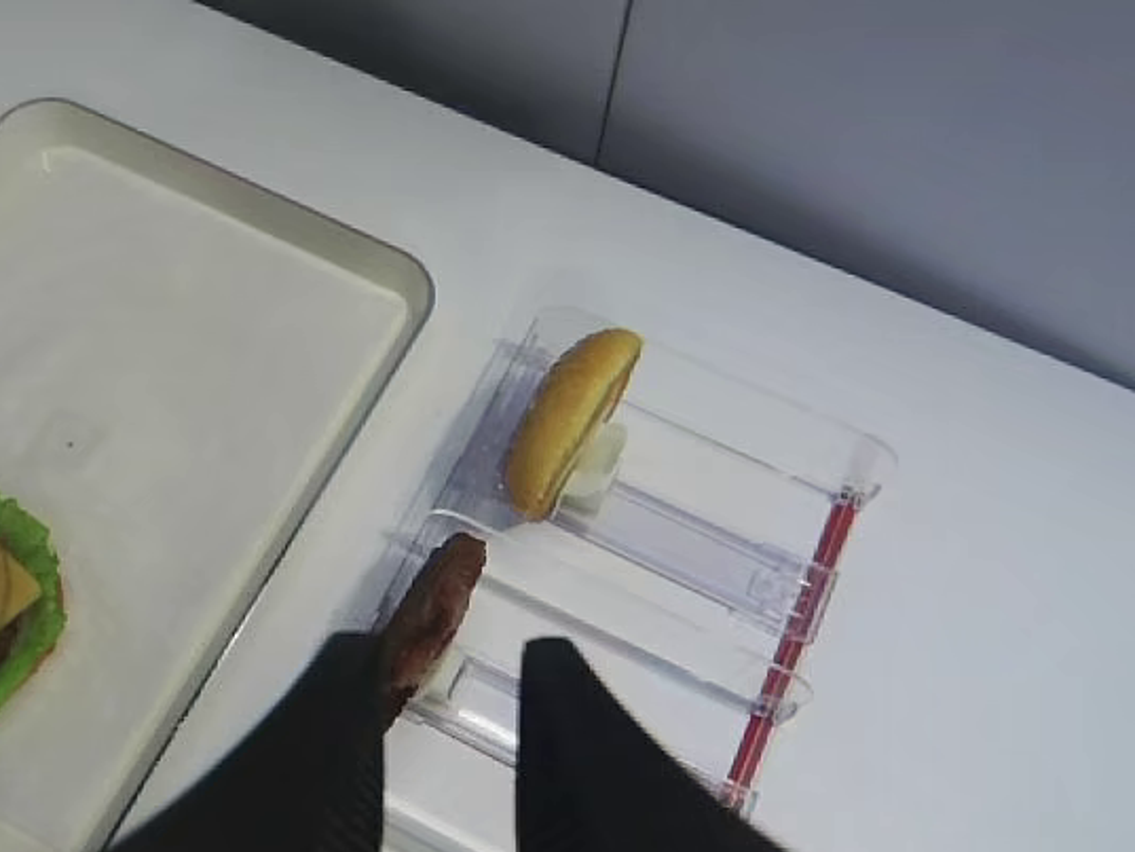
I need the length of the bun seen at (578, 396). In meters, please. About 0.086m.
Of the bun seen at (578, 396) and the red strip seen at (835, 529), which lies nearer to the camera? The bun.
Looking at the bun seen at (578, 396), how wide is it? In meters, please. About 0.030m.
